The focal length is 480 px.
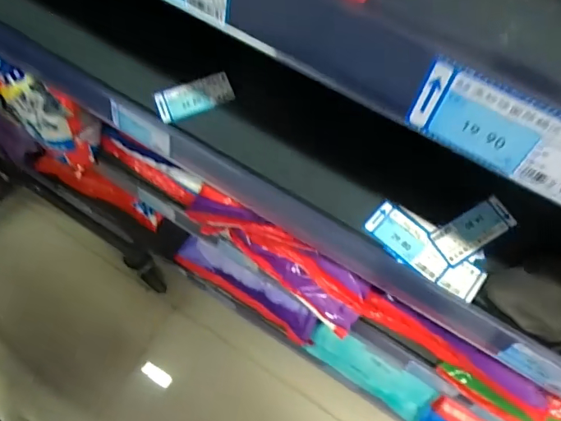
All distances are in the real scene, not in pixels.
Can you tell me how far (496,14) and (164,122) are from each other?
1.227 feet

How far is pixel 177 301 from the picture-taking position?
4.104 ft

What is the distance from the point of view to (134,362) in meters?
1.315

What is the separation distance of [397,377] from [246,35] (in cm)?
89.1

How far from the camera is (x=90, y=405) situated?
4.062 ft

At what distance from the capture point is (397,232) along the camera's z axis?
45.9 centimetres

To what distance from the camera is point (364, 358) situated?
1.006 meters

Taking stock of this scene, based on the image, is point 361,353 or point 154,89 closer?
point 154,89

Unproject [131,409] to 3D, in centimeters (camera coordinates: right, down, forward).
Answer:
(-39.3, 52.4, 126.9)

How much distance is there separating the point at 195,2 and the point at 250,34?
0.123 feet

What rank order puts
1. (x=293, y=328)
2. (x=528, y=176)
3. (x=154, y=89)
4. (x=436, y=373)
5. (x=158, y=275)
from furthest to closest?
(x=158, y=275)
(x=293, y=328)
(x=436, y=373)
(x=154, y=89)
(x=528, y=176)

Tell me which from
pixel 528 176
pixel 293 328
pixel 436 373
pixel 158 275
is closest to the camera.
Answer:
pixel 528 176

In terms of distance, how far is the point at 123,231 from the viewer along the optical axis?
117.6 cm

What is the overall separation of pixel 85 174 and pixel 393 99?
1032 mm

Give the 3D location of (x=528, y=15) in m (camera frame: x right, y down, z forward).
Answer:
(0.106, -0.083, 0.206)

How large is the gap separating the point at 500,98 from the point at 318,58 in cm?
8.8

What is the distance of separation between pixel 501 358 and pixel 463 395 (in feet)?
0.979

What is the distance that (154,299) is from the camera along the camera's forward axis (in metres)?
1.339

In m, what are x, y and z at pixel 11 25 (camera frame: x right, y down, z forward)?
(-0.323, -0.223, 0.577)

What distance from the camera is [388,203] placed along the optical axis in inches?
18.44

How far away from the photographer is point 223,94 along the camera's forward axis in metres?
0.523

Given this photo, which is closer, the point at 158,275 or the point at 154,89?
the point at 154,89

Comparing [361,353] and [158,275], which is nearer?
[361,353]
